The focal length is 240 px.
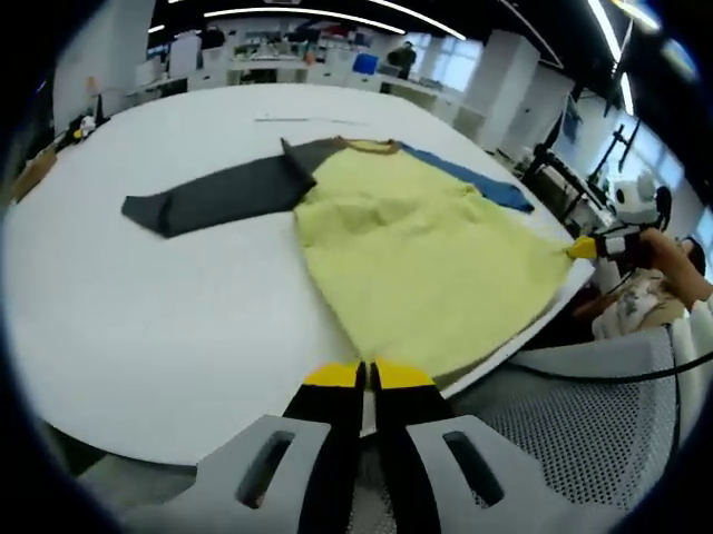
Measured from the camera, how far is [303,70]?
5.693ft

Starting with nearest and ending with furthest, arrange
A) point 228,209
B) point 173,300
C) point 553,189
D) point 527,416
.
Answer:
point 527,416
point 173,300
point 228,209
point 553,189

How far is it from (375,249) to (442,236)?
0.335 ft

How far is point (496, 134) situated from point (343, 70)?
9.636 feet

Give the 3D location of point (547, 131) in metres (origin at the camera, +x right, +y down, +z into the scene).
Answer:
(3.169, -2.293, 2.732)

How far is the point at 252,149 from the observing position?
32.4 cm

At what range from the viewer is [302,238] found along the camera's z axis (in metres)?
0.222

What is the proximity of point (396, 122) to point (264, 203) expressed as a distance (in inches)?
21.00

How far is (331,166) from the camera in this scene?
324mm

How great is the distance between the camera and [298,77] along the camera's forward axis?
191.6 centimetres

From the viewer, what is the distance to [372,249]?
232 millimetres

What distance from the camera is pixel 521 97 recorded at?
2.692m

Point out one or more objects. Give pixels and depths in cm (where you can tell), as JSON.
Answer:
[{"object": "garment", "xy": [411, 256], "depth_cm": 24.3}, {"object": "white bench", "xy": [135, 334]}]

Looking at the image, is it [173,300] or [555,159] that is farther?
[555,159]

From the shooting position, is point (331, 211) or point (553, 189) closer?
point (331, 211)

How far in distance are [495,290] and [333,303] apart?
18.5 centimetres

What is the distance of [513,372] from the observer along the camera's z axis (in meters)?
0.172

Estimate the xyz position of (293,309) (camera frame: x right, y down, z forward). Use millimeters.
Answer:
(-61, 39, 187)
